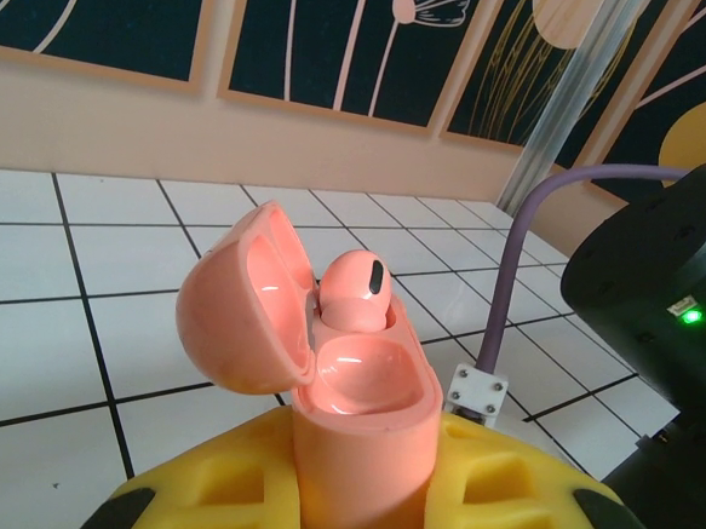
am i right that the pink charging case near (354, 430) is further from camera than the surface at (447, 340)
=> No.
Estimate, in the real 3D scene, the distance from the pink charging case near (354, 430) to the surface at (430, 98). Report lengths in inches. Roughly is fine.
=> Roughly 27 in in a straight line.
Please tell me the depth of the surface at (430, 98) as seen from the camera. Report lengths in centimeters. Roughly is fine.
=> Estimated at 67 cm.
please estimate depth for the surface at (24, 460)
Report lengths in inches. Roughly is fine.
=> It's about 9 in away.
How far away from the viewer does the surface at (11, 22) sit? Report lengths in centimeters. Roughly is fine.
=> Estimated at 39 cm.
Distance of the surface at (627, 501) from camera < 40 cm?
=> Yes.
